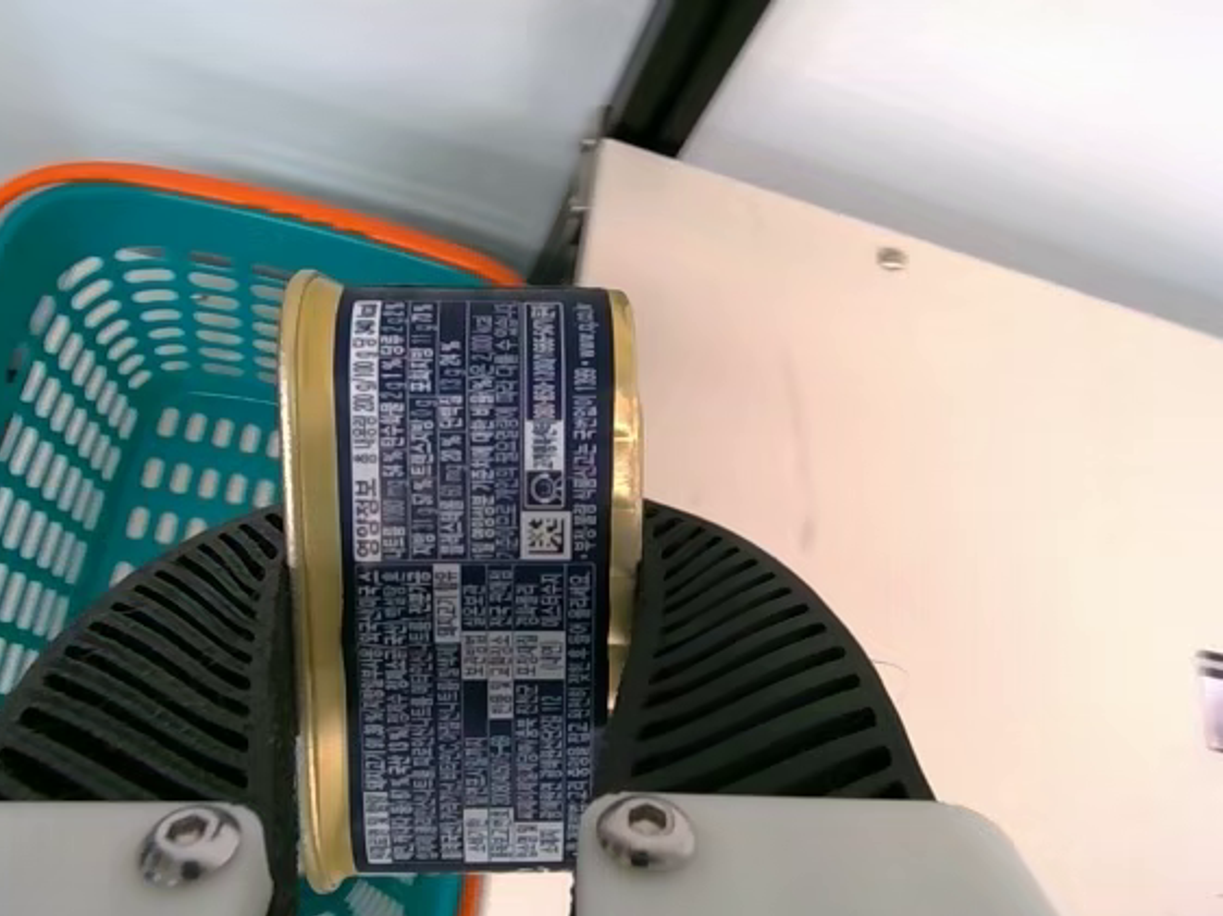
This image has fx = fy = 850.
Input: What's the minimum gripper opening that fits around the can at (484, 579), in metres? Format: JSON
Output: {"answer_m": 0.05}
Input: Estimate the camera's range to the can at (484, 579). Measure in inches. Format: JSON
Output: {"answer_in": 5}
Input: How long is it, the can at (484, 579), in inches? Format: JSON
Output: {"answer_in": 3}
